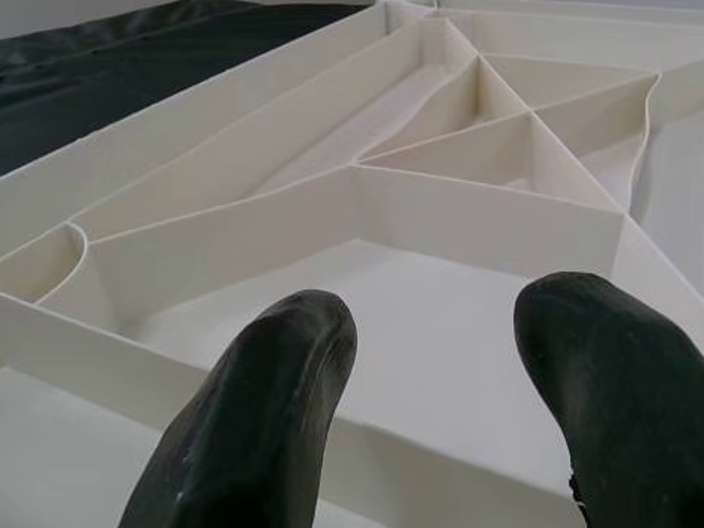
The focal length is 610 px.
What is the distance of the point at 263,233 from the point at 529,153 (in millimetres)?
117

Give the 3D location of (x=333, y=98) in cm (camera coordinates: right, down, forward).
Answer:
(-1.0, -8.7, 31.4)

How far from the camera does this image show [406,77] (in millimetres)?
401

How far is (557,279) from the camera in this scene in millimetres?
90

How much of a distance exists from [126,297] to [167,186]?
0.182ft

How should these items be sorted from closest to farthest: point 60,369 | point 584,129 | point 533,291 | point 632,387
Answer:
1. point 632,387
2. point 533,291
3. point 60,369
4. point 584,129

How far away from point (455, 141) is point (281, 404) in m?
0.185

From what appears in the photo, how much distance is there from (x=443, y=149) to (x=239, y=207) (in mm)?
86

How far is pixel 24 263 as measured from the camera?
0.183 meters

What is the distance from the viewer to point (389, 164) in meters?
0.229

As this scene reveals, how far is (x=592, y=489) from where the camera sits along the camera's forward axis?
0.236 ft

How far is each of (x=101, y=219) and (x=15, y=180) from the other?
0.098ft

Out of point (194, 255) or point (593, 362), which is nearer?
point (593, 362)

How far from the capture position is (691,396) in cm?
6.1

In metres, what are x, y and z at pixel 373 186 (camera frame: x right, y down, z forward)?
(0.007, -0.027, 0.212)

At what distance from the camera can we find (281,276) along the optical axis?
20.8cm

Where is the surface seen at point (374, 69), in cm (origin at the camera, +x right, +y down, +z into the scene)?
(1.3, -11.7, 35.7)

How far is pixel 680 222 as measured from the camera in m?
0.210

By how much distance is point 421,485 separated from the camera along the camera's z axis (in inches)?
4.52

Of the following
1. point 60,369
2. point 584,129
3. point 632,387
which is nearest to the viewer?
point 632,387

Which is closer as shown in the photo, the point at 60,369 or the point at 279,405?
the point at 279,405

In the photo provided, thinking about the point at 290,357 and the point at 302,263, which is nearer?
the point at 290,357

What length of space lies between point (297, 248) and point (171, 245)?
0.044 m
